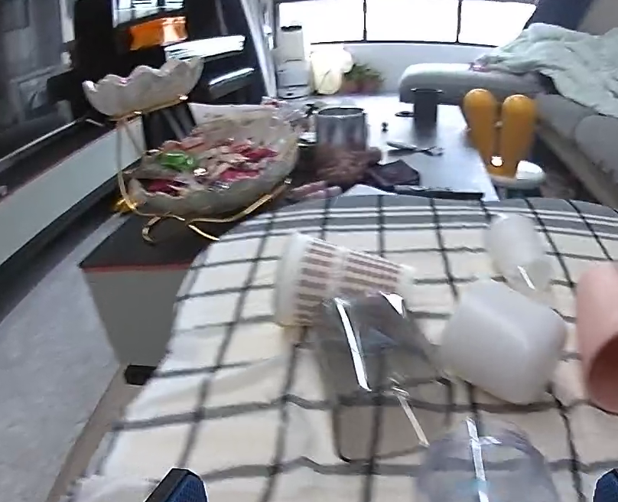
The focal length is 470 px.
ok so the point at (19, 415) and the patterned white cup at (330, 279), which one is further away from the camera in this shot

The point at (19, 415)

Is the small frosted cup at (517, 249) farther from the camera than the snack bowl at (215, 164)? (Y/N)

N

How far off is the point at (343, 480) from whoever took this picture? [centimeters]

Roughly 23.2 centimeters

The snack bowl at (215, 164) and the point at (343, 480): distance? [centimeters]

Roughly 62.0 centimeters

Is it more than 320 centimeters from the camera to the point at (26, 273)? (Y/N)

N

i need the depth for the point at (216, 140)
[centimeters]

Roughly 87.8 centimeters

